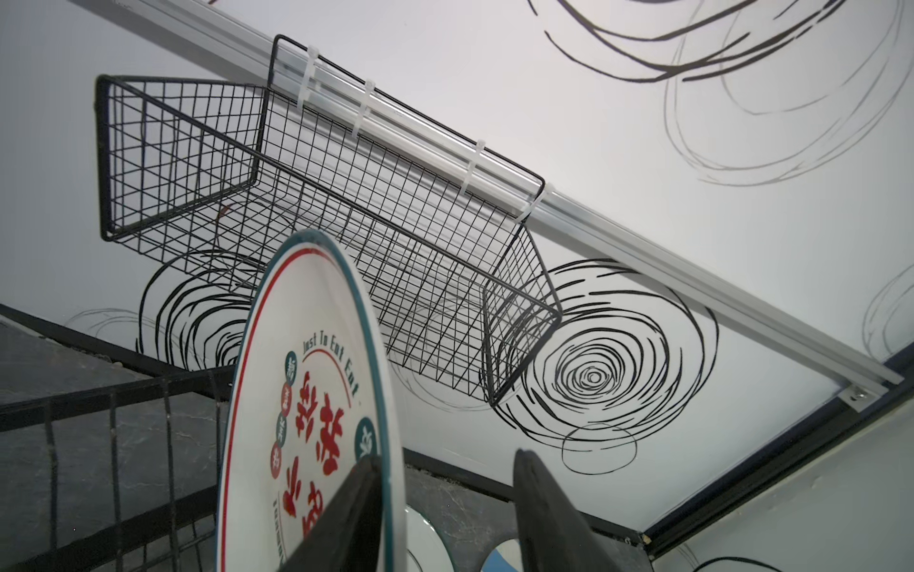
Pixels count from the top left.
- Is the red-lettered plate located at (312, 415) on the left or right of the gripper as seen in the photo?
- Left.
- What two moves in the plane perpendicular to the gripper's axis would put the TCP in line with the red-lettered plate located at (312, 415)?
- Left: 6.2 cm, down: 2.6 cm.
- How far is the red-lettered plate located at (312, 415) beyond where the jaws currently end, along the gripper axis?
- 4.1 cm.
